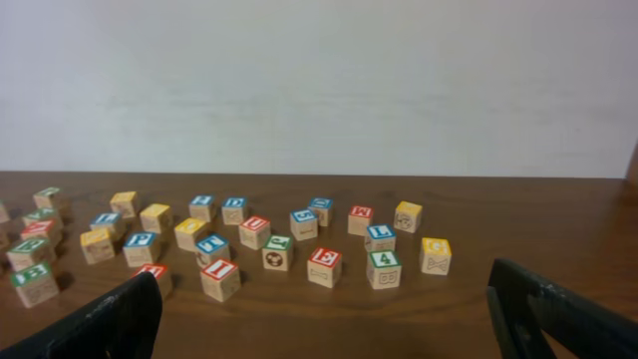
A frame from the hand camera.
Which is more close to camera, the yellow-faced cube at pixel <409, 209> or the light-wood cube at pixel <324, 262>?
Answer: the light-wood cube
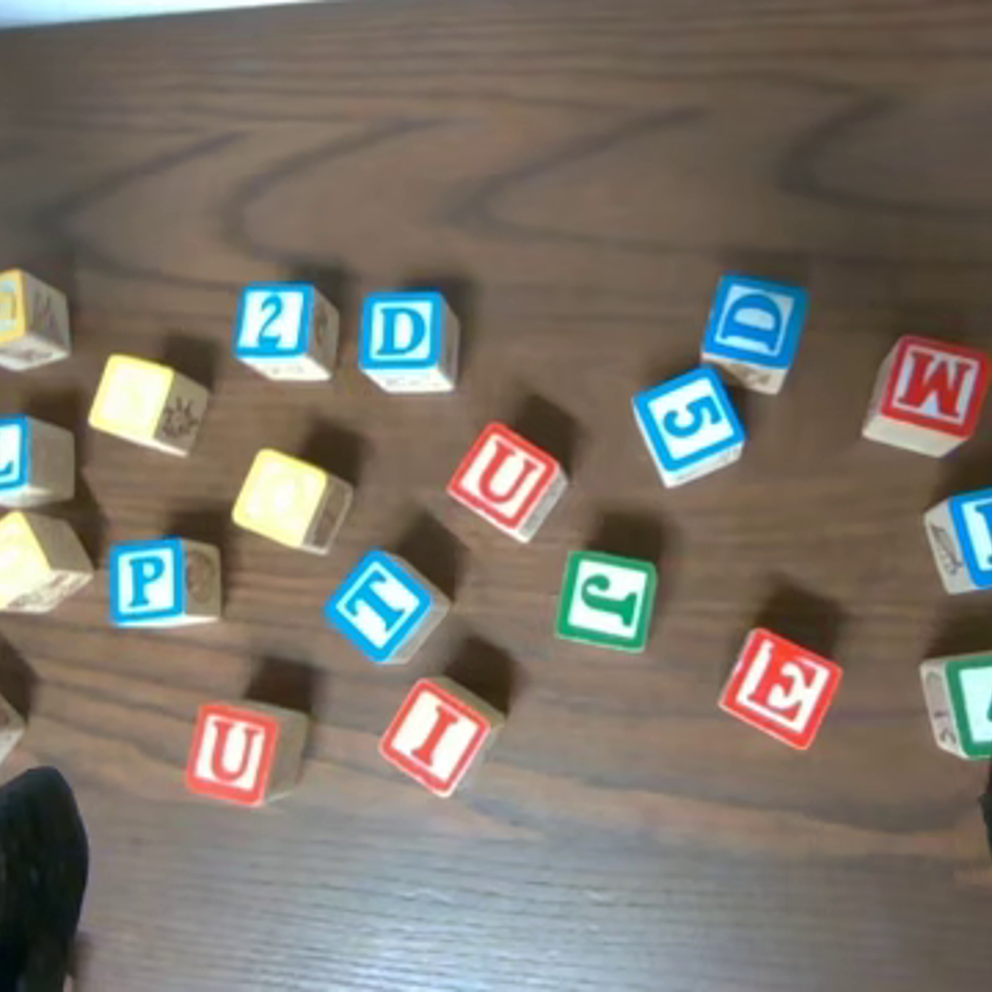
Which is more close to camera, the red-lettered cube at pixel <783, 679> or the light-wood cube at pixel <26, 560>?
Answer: the red-lettered cube
